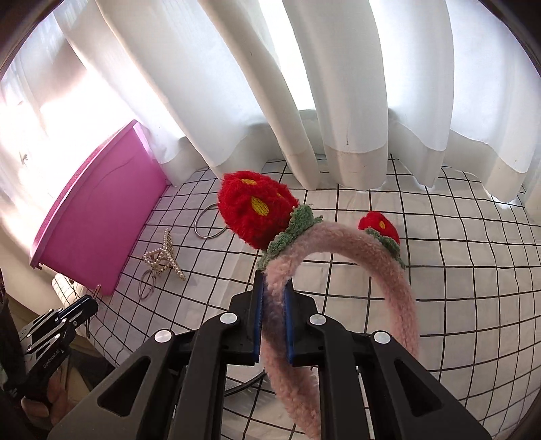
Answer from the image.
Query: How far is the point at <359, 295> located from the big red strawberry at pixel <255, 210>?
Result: 15.7 cm
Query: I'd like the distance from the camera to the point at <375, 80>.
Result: 15.4 cm
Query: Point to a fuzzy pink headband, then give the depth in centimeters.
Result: <382, 270>, 12.4 cm
